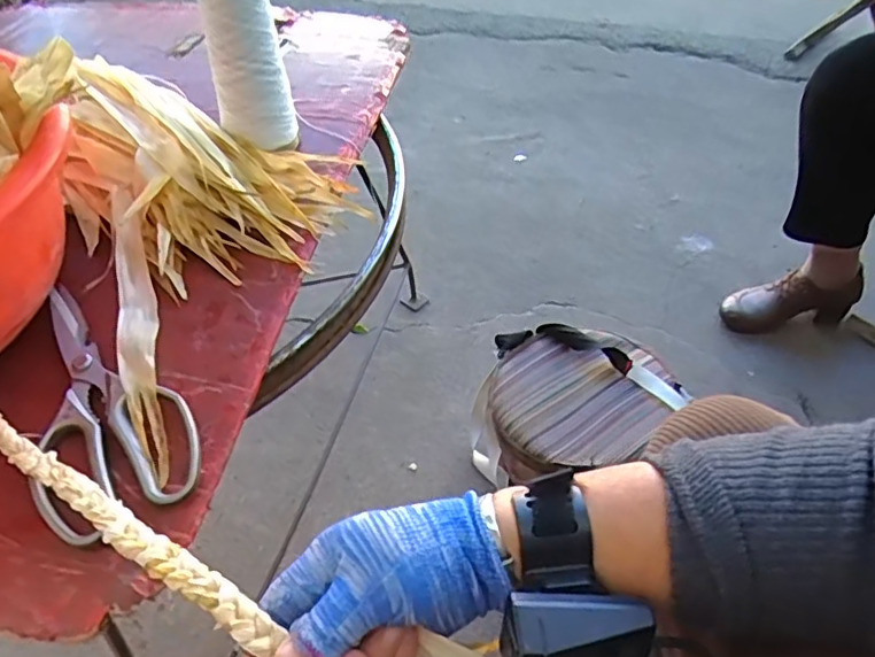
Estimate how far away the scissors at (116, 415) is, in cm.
43.6
